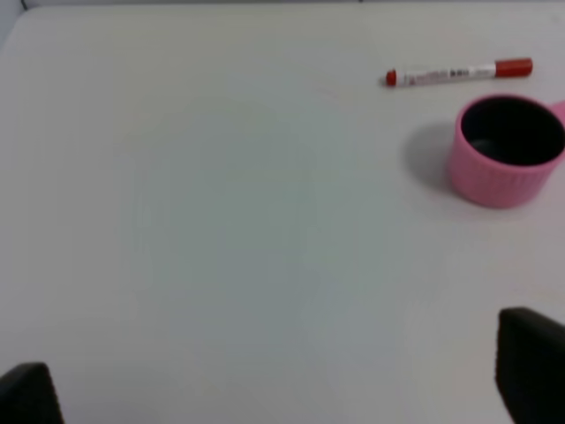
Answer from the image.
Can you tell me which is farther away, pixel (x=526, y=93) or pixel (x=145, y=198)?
pixel (x=526, y=93)
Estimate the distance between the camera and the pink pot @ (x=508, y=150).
482 millimeters
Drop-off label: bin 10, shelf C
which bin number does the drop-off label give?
The label says bin 10.
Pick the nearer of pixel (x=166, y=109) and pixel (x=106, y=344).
pixel (x=106, y=344)
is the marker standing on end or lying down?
The marker is lying down on the table.
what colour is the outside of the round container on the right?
The outside of the container is pink.
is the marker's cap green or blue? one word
Red
